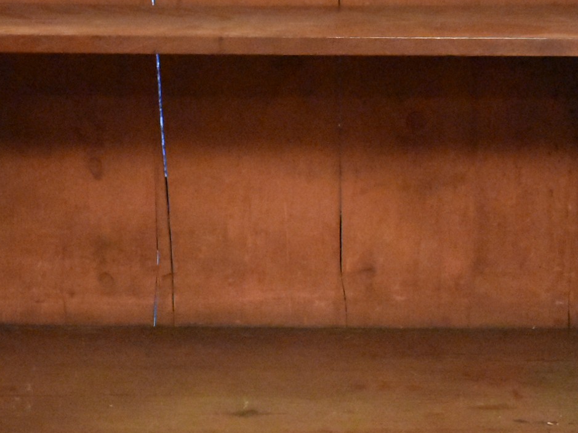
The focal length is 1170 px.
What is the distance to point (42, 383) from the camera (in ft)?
5.89

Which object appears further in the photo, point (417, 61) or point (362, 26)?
point (417, 61)

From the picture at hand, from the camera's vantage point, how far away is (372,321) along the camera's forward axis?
2043mm

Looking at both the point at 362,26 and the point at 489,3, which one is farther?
the point at 489,3

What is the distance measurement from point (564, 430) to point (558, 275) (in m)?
0.41

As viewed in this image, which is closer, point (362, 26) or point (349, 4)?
point (362, 26)

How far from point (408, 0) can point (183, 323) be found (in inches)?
26.4

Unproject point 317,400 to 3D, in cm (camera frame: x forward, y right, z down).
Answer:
(175, 4, 27)

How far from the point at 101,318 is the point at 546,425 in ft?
2.57

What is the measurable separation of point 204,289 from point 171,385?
10.5 inches

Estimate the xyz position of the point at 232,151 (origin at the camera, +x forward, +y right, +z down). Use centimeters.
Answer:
(197, -10, -11)

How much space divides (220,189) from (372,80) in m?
0.32

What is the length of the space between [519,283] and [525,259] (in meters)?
0.04

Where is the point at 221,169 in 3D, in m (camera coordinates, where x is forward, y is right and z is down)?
(1.98, -0.11, -0.08)

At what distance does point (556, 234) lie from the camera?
79.0 inches

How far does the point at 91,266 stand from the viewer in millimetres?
2023

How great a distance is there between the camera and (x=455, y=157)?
1.97 meters

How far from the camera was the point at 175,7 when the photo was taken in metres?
1.86

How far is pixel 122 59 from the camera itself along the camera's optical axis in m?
1.95

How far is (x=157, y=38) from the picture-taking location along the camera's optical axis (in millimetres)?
1517

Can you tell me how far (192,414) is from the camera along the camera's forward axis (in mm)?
1708
